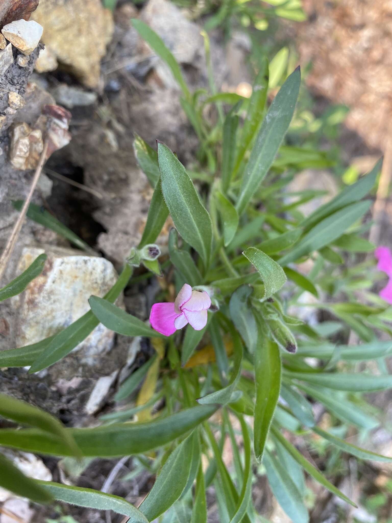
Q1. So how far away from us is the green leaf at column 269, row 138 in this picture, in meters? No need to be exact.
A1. 0.19

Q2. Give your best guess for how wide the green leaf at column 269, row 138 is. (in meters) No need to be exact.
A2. 0.01

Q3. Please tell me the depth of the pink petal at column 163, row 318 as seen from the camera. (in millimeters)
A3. 155

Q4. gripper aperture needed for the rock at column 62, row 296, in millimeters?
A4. 34

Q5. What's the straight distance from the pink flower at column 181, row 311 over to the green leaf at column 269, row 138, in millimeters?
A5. 77

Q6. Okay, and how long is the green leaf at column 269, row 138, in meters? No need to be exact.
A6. 0.06

